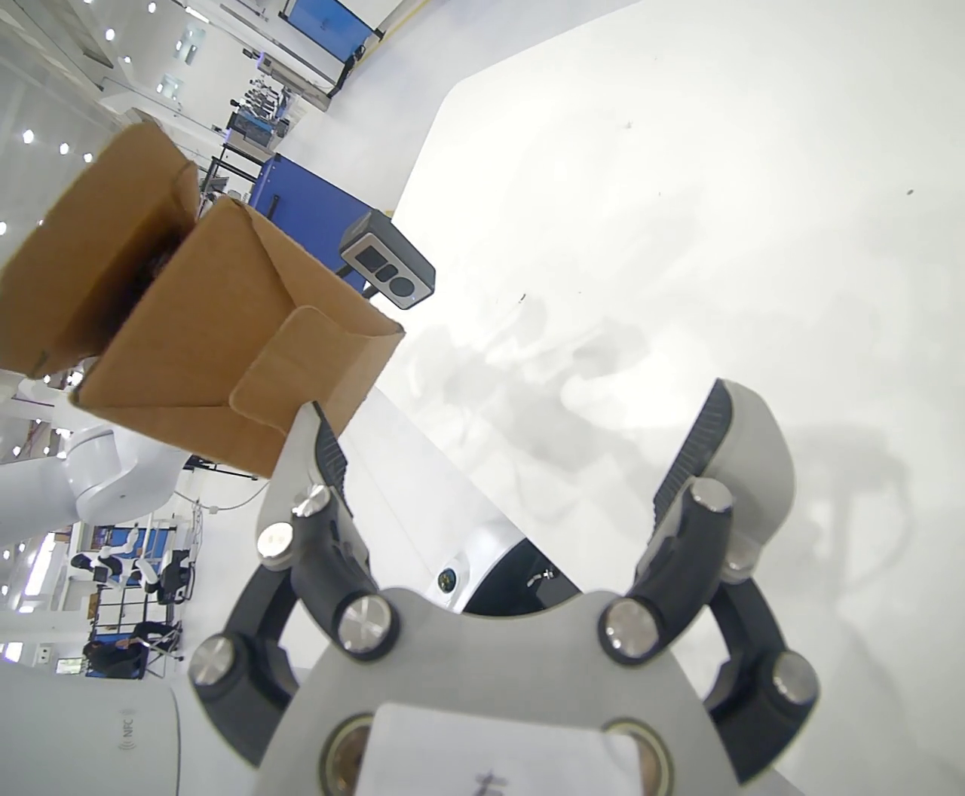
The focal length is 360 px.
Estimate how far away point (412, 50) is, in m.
3.514
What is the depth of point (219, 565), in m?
3.440
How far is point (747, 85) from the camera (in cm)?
29.1
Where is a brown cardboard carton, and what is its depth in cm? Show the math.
Location: (246, 330)
Edges: (182, 447), (315, 260)
Size in pixels = sqrt((315 - 182)**2 + (447 - 260)**2) = 229 px
Physical size ~ 8.3 cm
Distance from the camera = focal length * physical size / size in pixels = 360 * 8.3 / 229 = 13.0 cm
